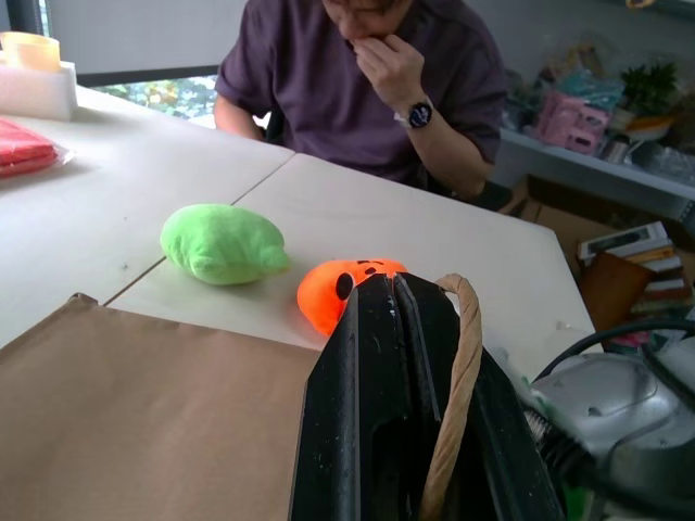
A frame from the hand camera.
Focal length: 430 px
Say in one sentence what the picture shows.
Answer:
A black gripper holds a twisted paper handle in front of a white table with two plush toys on it, while a person sits on the far side.
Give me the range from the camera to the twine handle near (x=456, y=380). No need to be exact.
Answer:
60 mm
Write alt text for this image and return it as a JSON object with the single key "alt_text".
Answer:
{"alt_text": "Wrist-camera view of a black gripper over a white table with green and orange plush toys, brown paper and a seated person in a purple shirt."}
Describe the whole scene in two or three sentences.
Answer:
A white table holds a green plush toy, an orange plush toy with dark markings and a large piece of brown paper or a paper bag, with a black gripper reaching in from the bottom edge. A person in a purple short-sleeved shirt and a wristwatch sits across the table with a hand raised to their mouth. Behind them on the right are a cluttered shelf and a cardboard box.
